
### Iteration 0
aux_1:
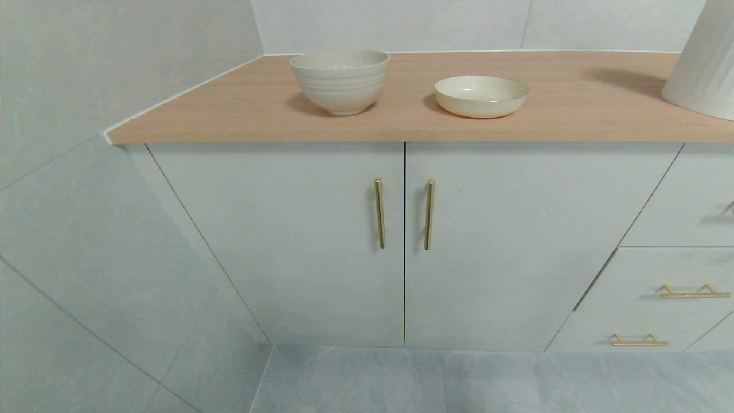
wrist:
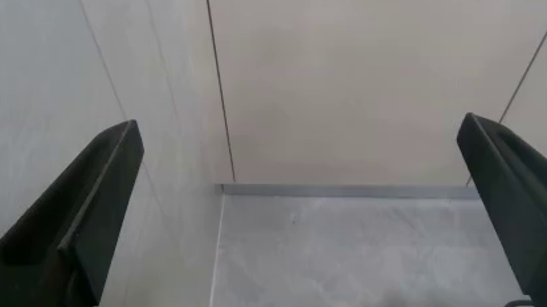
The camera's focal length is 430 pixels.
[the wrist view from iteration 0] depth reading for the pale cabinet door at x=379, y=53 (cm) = 50.9
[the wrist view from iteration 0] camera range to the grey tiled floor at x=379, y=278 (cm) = 73.9

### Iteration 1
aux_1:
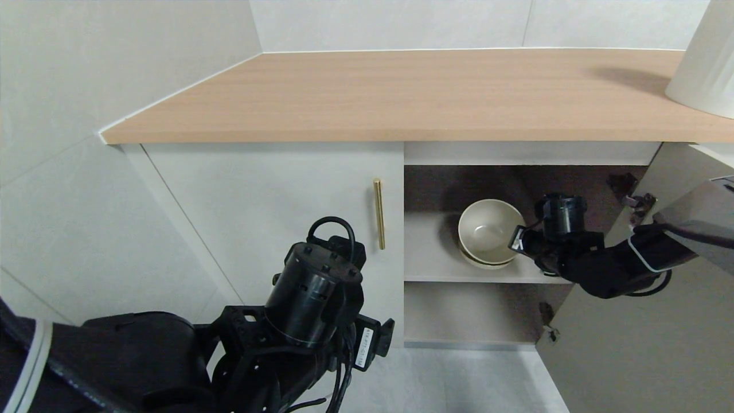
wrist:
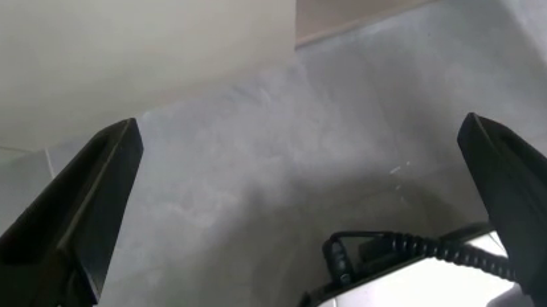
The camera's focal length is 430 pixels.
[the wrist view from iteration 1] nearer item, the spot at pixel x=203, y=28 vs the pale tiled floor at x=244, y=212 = spot at pixel x=203, y=28
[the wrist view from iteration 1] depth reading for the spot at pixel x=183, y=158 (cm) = 69.0
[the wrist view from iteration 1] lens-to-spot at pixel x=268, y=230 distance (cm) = 67.9
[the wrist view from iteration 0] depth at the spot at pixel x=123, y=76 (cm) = 30.3
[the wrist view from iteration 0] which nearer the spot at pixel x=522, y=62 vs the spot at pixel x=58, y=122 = spot at pixel x=58, y=122
